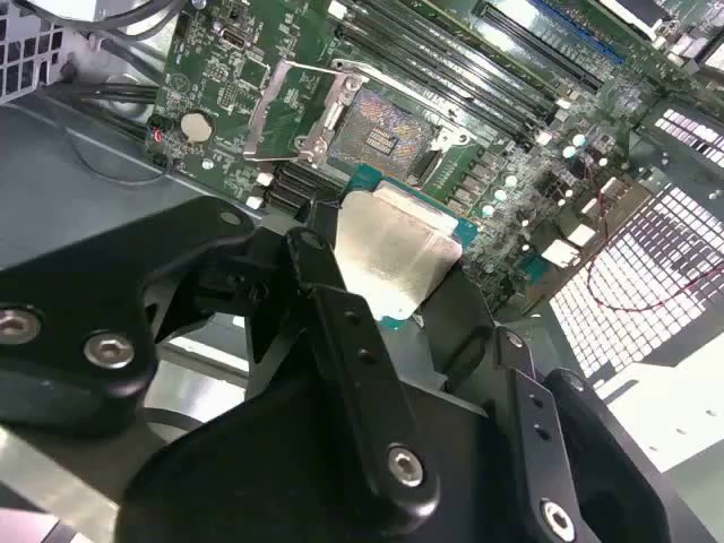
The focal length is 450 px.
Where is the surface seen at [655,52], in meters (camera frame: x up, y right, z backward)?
(0.101, 0.138, -0.206)

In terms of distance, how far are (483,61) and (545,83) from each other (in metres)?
0.041

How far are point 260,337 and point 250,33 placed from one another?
23.1 cm

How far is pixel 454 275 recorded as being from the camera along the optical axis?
0.478 feet

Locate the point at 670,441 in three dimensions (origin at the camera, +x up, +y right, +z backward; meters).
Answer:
(-0.206, 0.371, -0.530)

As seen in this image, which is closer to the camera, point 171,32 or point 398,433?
point 398,433

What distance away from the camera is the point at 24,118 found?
0.285 metres

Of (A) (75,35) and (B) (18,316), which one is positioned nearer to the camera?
(B) (18,316)

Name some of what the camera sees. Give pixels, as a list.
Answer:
- thin silvery metal cpu cover [256,118]

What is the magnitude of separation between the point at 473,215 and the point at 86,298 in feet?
0.990

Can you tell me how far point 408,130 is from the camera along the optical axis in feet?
0.968

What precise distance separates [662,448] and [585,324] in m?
0.376

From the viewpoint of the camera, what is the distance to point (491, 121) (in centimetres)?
29.3

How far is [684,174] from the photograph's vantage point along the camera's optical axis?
26.9 centimetres

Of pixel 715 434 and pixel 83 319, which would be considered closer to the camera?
pixel 83 319

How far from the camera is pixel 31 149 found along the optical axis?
26.8cm

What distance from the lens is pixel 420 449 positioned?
0.065m

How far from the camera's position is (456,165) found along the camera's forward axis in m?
0.314
